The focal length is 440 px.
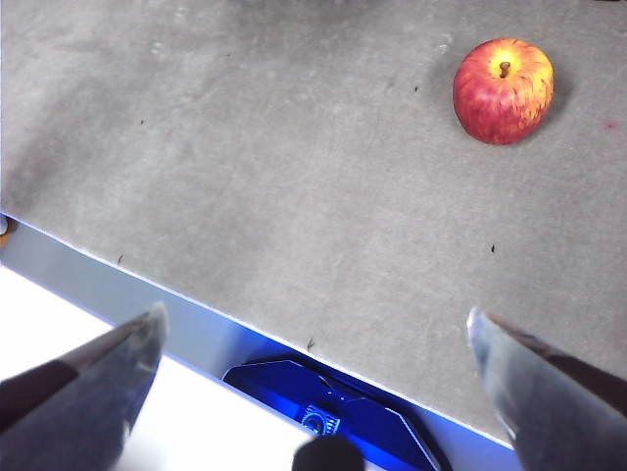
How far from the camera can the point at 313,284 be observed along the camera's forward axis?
0.374 metres

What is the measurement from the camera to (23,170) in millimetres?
522

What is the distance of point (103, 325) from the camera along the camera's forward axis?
16.83 inches

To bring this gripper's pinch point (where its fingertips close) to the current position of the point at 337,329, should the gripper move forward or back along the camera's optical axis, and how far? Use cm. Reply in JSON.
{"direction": "forward", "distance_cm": 22.3}

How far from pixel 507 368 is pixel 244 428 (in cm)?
29.5

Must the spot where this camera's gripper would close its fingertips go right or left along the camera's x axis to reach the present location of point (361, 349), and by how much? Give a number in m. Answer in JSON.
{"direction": "right", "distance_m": 0.032}

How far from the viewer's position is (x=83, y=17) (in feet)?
1.915

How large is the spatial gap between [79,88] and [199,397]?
40.2 centimetres

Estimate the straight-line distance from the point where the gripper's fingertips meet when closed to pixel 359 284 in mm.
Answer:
232

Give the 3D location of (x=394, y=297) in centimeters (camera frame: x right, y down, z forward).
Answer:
(5.8, 5.1, 35.1)

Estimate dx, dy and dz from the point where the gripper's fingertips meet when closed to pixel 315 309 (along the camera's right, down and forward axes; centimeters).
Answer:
(-0.4, 3.7, 23.3)

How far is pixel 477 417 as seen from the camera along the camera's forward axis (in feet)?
1.012

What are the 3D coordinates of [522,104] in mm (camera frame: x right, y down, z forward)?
(141, -91, 310)

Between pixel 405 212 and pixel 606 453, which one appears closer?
pixel 606 453

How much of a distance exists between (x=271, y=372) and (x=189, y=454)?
0.668 m

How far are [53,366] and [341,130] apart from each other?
0.349 meters

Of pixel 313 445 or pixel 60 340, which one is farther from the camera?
pixel 60 340

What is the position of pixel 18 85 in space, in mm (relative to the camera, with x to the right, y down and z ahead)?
(-397, -194, 578)

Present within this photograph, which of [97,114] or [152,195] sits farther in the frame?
[97,114]

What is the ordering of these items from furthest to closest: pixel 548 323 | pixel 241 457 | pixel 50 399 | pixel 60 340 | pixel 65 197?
pixel 65 197 > pixel 60 340 > pixel 241 457 > pixel 548 323 > pixel 50 399

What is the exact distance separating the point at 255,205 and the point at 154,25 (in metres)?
0.291

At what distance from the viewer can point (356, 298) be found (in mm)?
360

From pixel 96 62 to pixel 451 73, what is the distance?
424 mm

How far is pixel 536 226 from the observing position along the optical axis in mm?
336

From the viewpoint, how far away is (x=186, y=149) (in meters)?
0.458

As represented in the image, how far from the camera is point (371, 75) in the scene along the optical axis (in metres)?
0.421

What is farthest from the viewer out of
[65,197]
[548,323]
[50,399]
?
[65,197]
